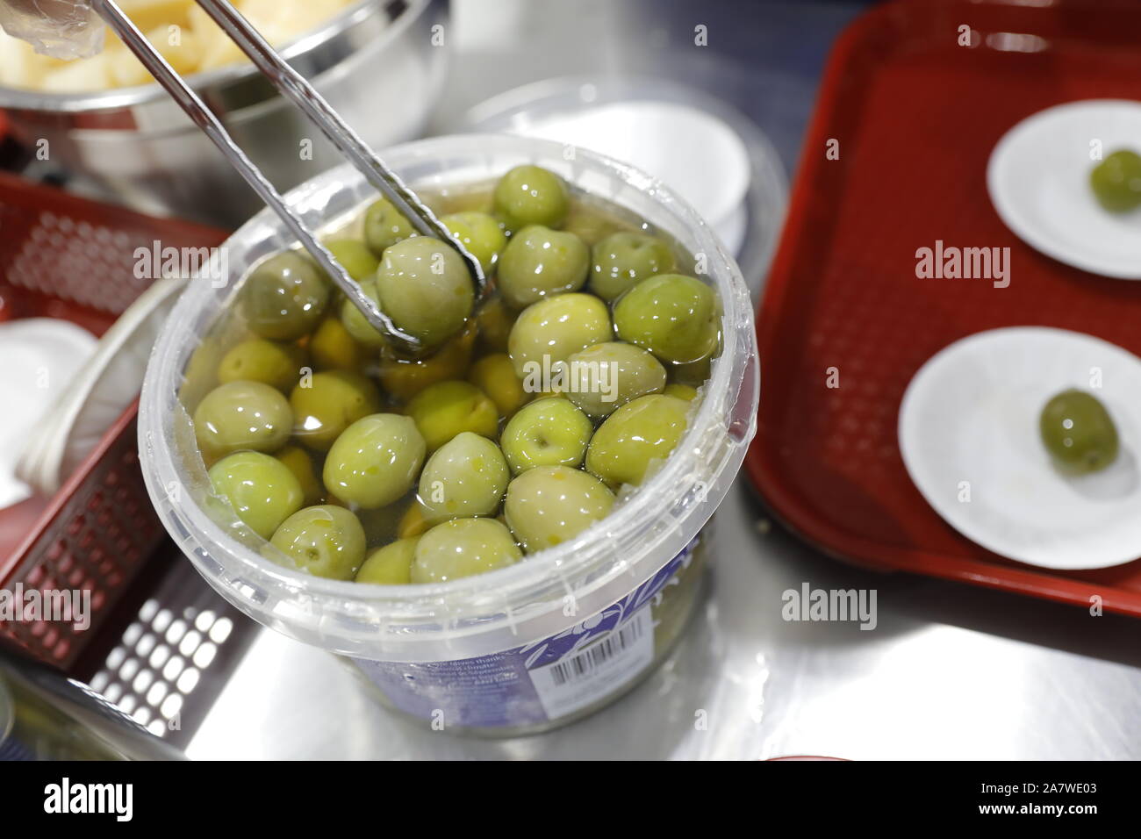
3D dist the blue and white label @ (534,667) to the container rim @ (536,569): 1.8 inches.
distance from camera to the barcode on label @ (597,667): 13.6 inches.
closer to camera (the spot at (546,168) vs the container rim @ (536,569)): The container rim @ (536,569).
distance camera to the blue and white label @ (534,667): 12.8 inches.
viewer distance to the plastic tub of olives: 11.5 inches.
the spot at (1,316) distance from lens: 20.1 inches.
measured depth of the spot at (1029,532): 14.8 inches.
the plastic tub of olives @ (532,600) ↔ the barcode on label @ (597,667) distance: 2.4 inches.
